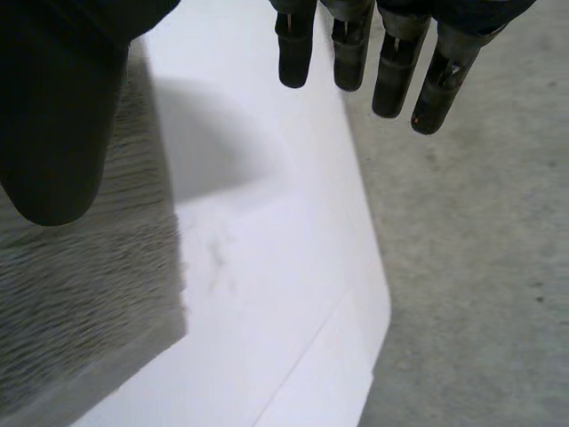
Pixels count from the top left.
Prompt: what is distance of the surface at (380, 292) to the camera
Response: 538 millimetres

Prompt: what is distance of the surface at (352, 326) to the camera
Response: 405 millimetres

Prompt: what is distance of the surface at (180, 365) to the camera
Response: 181 millimetres

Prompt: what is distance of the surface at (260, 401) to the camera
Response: 233 millimetres

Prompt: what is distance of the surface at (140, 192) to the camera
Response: 179 millimetres

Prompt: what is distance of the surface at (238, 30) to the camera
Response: 295 millimetres

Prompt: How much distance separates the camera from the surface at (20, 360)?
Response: 121 millimetres

